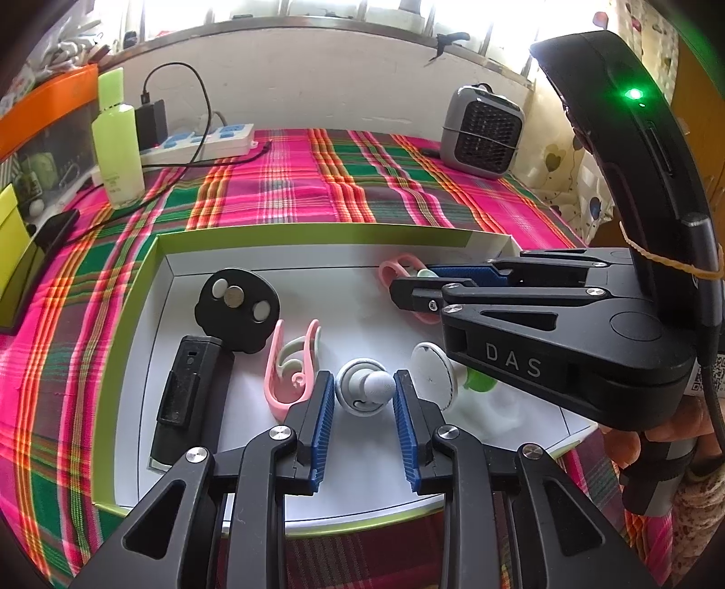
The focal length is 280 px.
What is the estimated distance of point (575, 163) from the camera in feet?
1.561

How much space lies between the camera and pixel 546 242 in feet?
0.889

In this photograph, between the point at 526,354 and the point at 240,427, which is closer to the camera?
the point at 526,354

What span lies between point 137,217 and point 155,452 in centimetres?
22.7

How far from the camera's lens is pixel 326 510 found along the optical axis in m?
0.093

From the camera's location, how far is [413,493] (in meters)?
0.103

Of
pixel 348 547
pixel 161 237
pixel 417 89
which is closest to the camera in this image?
pixel 348 547

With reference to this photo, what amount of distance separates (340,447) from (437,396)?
5.0 centimetres

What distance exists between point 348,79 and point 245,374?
532mm

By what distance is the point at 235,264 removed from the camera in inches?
6.26

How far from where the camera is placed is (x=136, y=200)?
209 mm

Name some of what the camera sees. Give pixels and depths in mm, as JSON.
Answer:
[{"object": "white disc", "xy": [430, 378], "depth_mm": 125}, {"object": "grey-white ball-head knob", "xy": [363, 401], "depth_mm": 116}, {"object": "pink clip", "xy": [292, 367], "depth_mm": 118}, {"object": "black round mount", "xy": [238, 308], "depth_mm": 126}, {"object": "shallow box", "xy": [317, 229], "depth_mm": 153}, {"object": "black bar", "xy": [186, 399], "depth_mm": 91}]

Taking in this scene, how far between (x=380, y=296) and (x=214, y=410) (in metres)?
0.113

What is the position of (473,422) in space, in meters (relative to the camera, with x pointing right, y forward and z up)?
(0.057, 0.127, -0.059)

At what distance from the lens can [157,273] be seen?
12.9cm

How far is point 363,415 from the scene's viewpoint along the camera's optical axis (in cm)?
11.7

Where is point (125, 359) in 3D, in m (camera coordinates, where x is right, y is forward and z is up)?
(-0.109, 0.093, -0.023)

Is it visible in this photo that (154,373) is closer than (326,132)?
Yes
